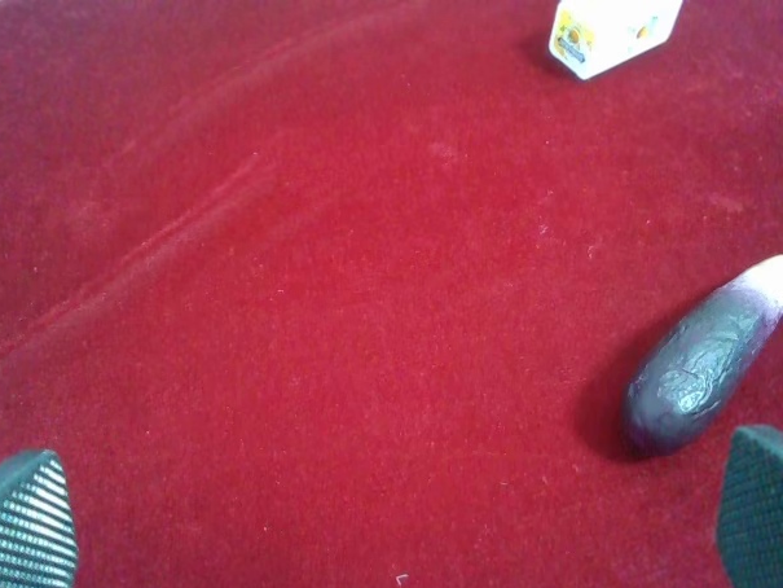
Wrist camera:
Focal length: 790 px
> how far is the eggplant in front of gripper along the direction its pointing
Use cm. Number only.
22.7
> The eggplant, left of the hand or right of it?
right
